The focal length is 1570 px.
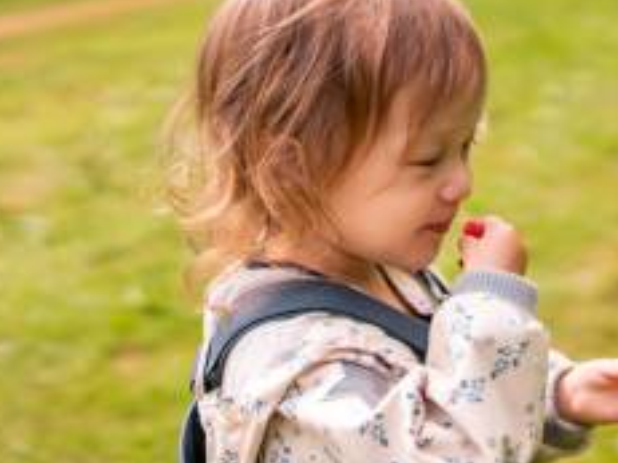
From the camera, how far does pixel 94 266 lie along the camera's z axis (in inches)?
219

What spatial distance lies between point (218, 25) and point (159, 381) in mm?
2896

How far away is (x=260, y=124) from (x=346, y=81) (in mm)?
105

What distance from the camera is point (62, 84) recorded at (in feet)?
27.6

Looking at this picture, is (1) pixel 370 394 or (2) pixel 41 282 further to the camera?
(2) pixel 41 282

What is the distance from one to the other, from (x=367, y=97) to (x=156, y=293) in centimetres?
363

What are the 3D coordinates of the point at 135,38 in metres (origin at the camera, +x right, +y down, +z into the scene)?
(-0.98, -1.09, 9.27)

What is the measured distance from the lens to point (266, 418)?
1559mm

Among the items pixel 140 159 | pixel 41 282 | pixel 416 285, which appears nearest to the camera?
pixel 416 285

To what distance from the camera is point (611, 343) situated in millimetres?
4329

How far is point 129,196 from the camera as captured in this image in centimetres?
627

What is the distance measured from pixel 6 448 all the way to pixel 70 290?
1199mm

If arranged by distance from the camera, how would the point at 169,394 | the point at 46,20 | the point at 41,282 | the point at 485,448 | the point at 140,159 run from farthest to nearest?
1. the point at 46,20
2. the point at 140,159
3. the point at 41,282
4. the point at 169,394
5. the point at 485,448

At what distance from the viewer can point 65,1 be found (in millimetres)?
11413

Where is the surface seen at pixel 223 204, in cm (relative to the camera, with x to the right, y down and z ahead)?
(-9, -3, 173)

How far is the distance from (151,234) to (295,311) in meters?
4.24

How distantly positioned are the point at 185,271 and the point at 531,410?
54cm

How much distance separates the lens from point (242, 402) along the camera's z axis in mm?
1584

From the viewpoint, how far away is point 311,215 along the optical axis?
1678mm

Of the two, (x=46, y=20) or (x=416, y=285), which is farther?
(x=46, y=20)

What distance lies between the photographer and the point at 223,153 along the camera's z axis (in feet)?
5.66

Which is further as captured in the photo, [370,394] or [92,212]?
[92,212]

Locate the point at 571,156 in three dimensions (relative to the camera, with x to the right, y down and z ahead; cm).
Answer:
(101, -29, 602)
